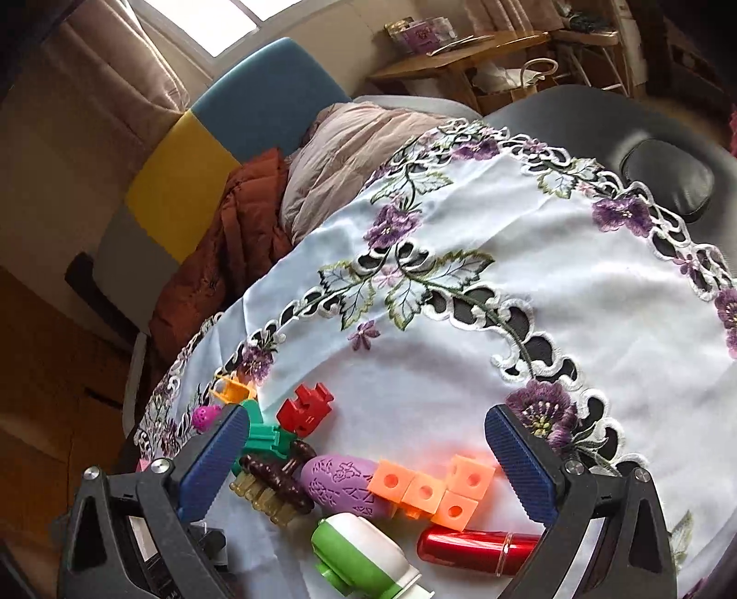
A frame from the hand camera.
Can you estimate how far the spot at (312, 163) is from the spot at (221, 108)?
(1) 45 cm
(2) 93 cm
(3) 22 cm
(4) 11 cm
1
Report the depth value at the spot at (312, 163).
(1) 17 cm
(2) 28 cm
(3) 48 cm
3
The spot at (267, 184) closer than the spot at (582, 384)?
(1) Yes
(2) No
2
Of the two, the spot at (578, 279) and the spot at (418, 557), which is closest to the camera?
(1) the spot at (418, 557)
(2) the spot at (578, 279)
1
